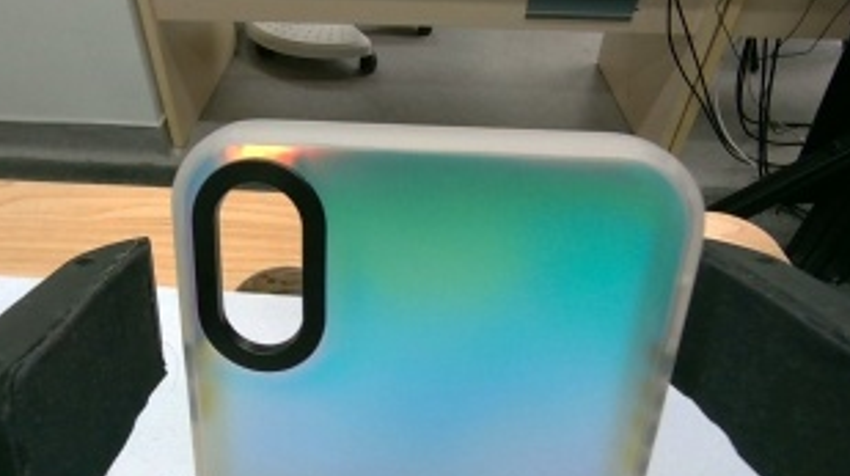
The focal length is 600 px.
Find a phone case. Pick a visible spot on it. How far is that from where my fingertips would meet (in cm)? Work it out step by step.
Where the fingertips would meet: pixel (408, 262), depth ≈ 11.2 cm
Phone case: pixel (433, 430), depth ≈ 8.3 cm
Ahead = object depth − fingertip depth = 8.3 − 11.2 = -2.9 cm
Right of the fingertips ≈ 0.1 cm
Down from the fingertips ≈ 2.2 cm
Total distance = √(ahead² + right² + down²) = √((-2.9)² + 0.1² + 2.2²) = 3.6 cm
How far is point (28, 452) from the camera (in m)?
0.064
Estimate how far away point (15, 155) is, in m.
1.473
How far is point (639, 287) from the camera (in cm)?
7.2
